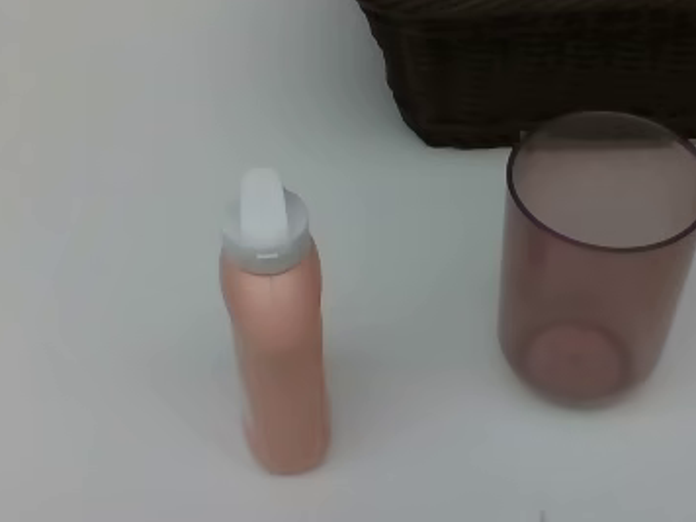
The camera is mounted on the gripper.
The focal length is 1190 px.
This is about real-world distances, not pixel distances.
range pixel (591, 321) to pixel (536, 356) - 3 cm
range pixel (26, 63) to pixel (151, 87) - 7 cm
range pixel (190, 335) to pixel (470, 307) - 12 cm
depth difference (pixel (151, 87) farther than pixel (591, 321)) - 18 cm
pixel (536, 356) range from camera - 44 cm
